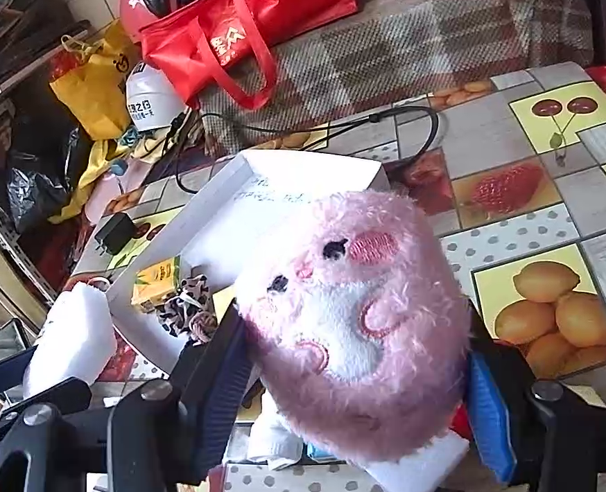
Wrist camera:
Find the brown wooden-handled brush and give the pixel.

I can't spot any brown wooden-handled brush.

